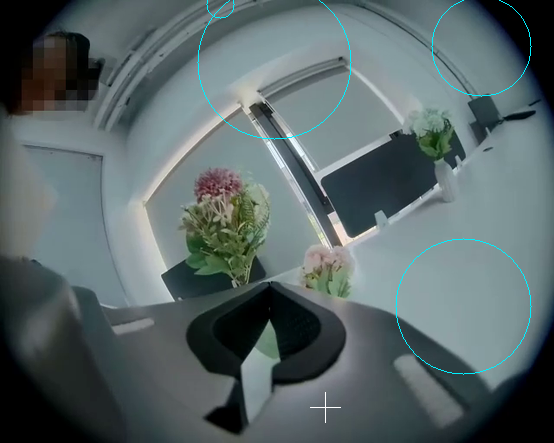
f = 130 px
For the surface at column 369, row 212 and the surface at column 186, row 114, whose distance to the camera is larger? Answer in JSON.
{"estimate": "surface at column 186, row 114"}

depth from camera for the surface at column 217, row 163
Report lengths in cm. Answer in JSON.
{"estimate_cm": 72}

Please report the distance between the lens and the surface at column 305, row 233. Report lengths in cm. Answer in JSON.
{"estimate_cm": 63}

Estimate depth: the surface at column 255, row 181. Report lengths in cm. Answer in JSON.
{"estimate_cm": 67}

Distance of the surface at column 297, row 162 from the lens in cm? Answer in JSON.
{"estimate_cm": 72}

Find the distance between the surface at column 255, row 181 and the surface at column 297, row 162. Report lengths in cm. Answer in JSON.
{"estimate_cm": 27}

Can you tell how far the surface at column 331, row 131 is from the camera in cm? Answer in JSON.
{"estimate_cm": 60}

